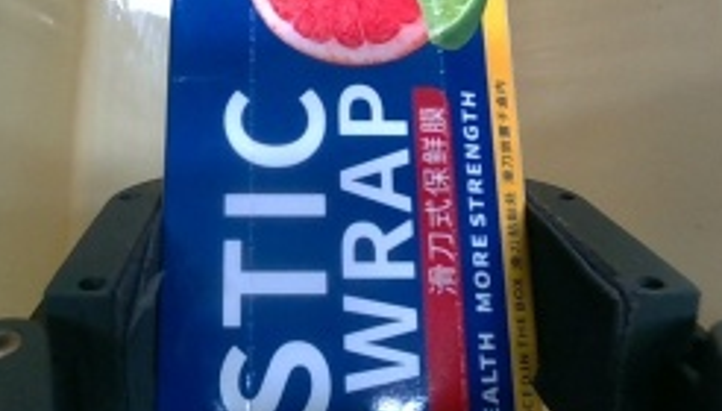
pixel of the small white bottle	No small white bottle in this image.
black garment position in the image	Not in this picture.
